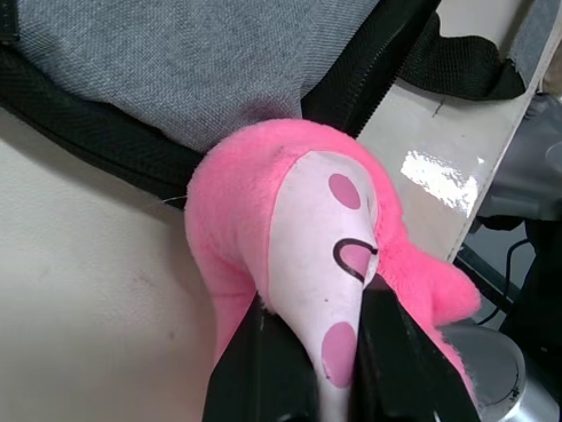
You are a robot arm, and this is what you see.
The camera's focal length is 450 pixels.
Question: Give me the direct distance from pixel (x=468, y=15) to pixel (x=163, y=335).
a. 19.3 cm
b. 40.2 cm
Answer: a

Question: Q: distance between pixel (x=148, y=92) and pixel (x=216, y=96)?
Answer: 1.6 cm

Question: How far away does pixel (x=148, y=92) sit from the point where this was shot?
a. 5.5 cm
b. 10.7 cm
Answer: b

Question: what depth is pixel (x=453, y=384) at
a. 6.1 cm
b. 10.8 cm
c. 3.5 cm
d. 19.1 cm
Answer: a

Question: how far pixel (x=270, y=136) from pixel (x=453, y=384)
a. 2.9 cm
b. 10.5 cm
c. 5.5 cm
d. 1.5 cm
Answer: c

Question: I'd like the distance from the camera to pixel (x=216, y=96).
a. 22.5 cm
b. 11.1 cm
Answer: b

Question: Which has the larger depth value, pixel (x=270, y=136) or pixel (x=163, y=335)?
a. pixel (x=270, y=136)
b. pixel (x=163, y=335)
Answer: b

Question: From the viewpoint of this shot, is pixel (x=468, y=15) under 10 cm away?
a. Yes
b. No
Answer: b

